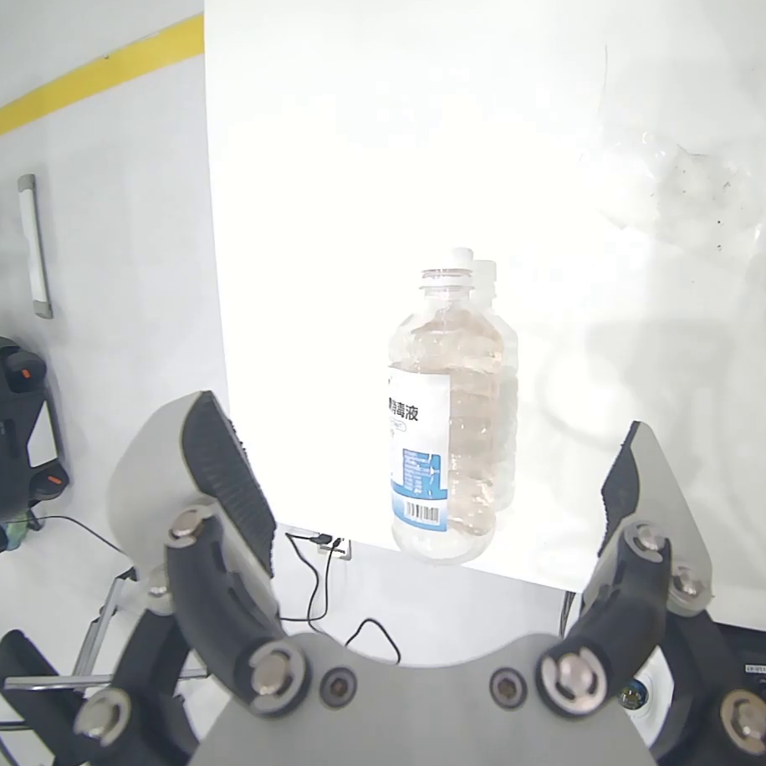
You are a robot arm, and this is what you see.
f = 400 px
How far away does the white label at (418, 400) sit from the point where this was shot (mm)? 210 mm from the camera.
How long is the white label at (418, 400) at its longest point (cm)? It comes to about 8.7 cm.
